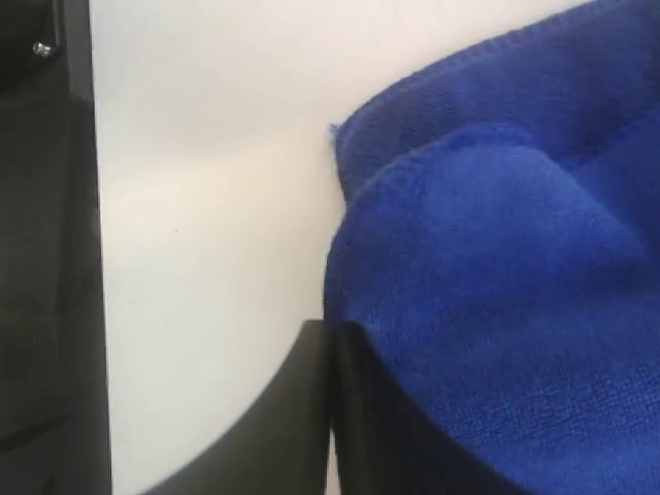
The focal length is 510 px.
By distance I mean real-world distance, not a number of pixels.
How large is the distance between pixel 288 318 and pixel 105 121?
0.160m

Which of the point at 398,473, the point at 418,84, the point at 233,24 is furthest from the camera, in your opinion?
the point at 233,24

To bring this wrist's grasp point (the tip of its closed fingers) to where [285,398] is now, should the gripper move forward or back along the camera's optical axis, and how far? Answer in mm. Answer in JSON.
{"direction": "back", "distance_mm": 37}

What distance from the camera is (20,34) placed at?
291 millimetres

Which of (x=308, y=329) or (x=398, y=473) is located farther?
(x=308, y=329)

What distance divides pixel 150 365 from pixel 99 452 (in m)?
0.058

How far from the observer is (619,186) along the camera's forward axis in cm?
16.8

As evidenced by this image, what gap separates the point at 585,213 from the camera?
0.163 m

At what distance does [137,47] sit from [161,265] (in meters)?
0.122

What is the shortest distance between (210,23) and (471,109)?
0.476 feet

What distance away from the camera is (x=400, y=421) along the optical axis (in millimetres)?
77

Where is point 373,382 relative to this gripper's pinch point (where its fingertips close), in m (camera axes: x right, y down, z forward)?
(0.006, -0.007, -0.032)

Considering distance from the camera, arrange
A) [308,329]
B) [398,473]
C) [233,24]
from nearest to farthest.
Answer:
1. [398,473]
2. [308,329]
3. [233,24]

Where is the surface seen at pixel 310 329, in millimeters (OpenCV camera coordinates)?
(-4, 22, 110)

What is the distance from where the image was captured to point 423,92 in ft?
0.635

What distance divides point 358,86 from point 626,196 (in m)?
0.109

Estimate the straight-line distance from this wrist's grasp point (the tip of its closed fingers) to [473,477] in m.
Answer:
0.061

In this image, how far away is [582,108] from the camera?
178mm

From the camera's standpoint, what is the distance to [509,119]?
18.3 cm

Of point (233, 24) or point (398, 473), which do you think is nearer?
point (398, 473)

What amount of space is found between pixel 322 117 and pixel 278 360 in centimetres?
10.7

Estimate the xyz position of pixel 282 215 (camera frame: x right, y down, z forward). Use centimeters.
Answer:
(-2.1, -0.5, 22.5)

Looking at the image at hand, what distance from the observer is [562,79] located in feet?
0.591

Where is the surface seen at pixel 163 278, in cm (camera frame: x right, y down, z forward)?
(-8.1, 2.6, 25.1)

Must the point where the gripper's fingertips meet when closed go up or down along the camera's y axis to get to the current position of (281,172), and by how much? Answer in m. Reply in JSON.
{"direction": "up", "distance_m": 0.058}

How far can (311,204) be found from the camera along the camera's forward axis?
0.717ft
